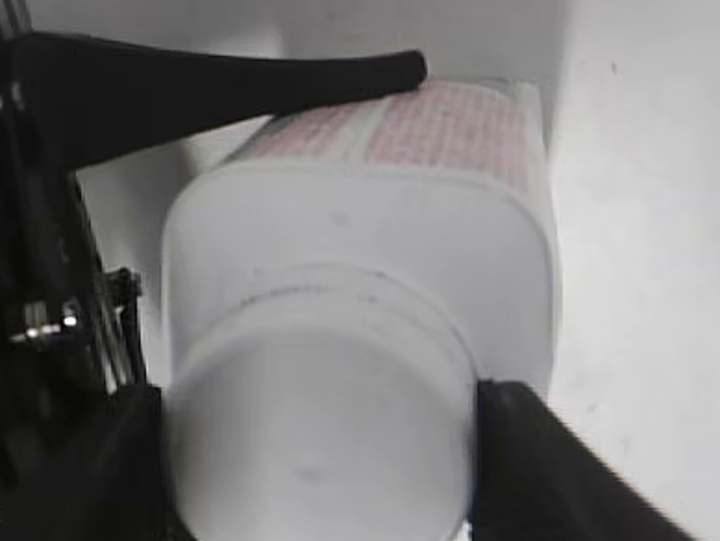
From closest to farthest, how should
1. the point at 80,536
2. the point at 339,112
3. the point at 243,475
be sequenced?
the point at 80,536 → the point at 243,475 → the point at 339,112

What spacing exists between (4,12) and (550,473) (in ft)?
0.391

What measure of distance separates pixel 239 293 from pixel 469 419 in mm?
33

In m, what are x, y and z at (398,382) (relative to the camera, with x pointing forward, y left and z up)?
(0.099, -0.004, -0.012)

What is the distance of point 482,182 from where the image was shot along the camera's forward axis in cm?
12.0

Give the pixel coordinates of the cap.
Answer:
(319, 471)

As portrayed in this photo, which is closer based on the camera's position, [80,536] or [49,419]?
[80,536]

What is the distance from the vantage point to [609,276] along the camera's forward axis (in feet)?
0.712

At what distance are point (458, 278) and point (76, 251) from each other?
0.075m

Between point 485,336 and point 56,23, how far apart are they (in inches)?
5.74

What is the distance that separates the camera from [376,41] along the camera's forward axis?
203mm

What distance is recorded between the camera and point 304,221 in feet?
0.386

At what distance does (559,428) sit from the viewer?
10.4 cm

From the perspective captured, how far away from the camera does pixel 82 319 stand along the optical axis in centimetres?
15.1

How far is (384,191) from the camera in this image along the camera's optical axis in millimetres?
118

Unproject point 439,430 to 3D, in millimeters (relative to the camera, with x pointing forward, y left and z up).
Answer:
(100, -9, -18)

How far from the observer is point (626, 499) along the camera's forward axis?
0.090 metres

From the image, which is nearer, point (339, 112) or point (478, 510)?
point (478, 510)
